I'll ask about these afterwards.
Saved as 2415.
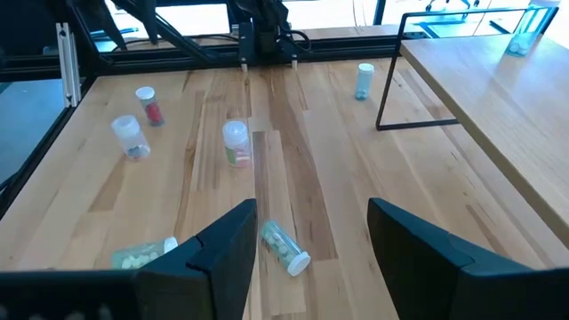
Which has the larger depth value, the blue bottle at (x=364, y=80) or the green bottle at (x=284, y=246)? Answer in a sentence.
I think the blue bottle.

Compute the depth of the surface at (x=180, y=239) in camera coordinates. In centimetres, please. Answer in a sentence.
Its depth is about 33.3 cm.

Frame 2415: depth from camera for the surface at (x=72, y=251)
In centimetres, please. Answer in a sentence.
I'd say 32.1 cm.

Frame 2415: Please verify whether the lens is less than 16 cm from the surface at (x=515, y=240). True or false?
false

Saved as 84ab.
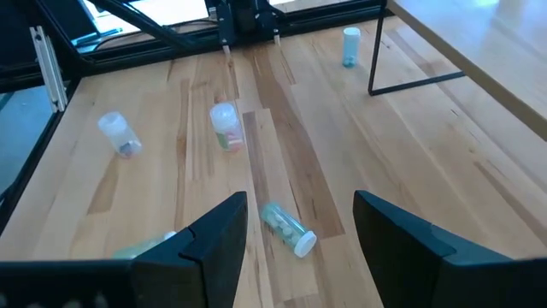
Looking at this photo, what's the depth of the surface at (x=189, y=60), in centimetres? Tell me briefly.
Approximately 55.8 cm.

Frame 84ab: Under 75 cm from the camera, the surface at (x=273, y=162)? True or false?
true

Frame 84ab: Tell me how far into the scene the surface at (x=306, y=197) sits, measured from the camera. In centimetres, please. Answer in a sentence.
The camera is 32.7 cm from the surface at (x=306, y=197).

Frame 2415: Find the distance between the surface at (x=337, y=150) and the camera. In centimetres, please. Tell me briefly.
Around 43.6 cm.

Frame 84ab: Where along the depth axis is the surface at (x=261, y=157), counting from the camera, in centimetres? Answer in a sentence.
It's 37.2 cm away.

